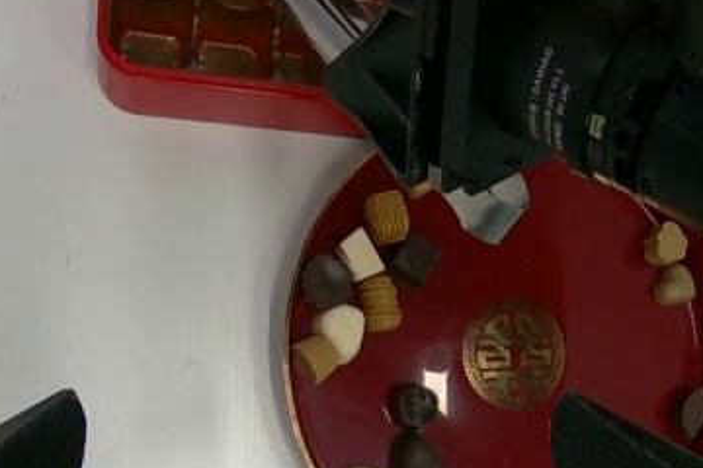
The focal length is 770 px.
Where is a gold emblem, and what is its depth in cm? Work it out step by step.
Position in the image: (512, 346)
Endpoints: (513, 299), (513, 410)
Span in the image = 410 - 299 = 111 px
Real span ~ 6.9 cm
Distance = focal length * real span / span in the image = 770 * 6.9 / 111 = 47.9 cm
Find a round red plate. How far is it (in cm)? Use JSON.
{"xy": [573, 264], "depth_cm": 49.2}
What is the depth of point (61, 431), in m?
0.14
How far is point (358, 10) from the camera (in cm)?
32.4
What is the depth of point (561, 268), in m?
0.49
